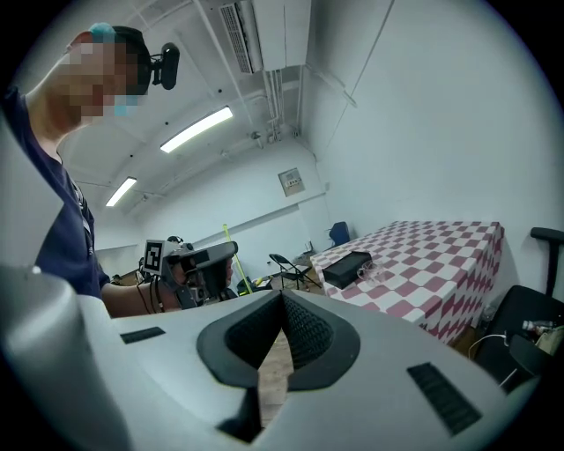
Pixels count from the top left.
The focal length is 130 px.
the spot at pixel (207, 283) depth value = 0.23 m
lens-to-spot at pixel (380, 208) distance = 1.36 m
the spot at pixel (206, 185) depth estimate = 2.99 m
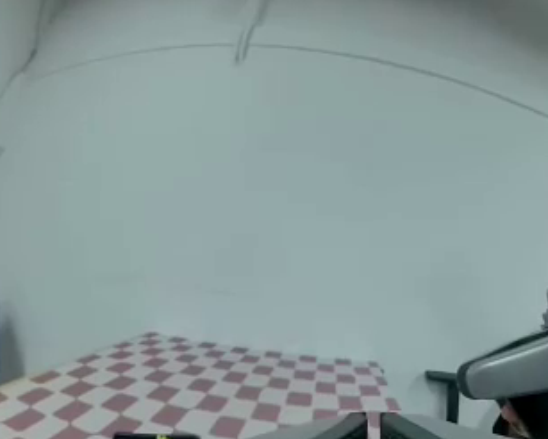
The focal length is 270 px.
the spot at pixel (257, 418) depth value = 0.53 m
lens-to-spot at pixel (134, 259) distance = 1.23 m
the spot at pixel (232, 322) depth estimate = 1.09 m
